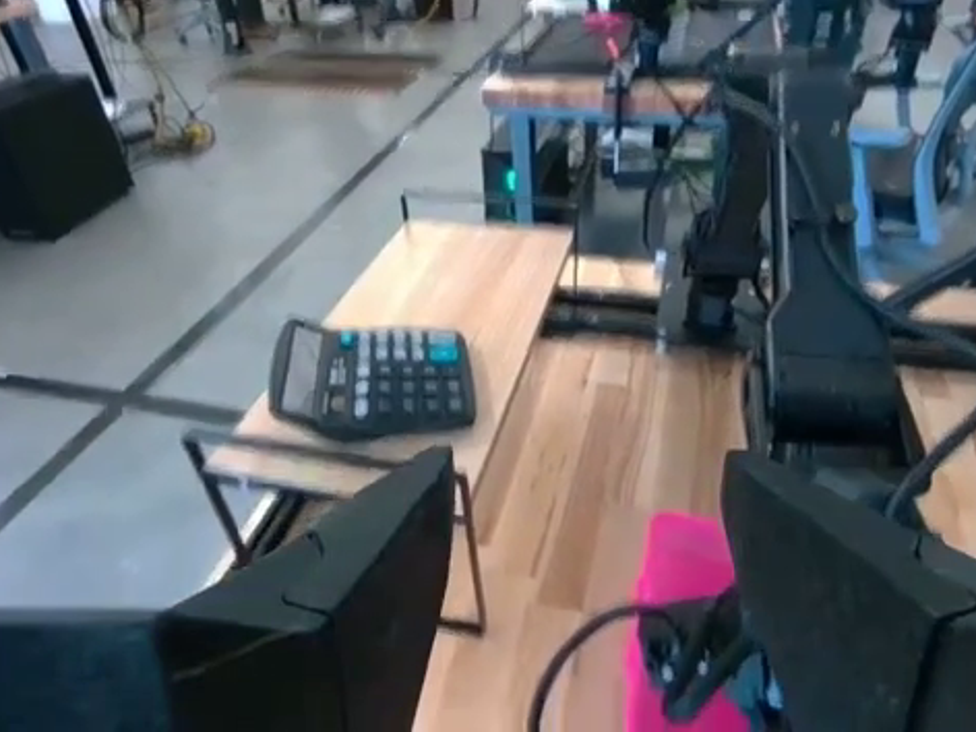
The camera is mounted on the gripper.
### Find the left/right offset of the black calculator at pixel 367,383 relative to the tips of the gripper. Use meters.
left 0.143 m

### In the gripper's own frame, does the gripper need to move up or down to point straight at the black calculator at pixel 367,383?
down

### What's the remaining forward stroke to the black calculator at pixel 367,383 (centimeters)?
37.6 cm

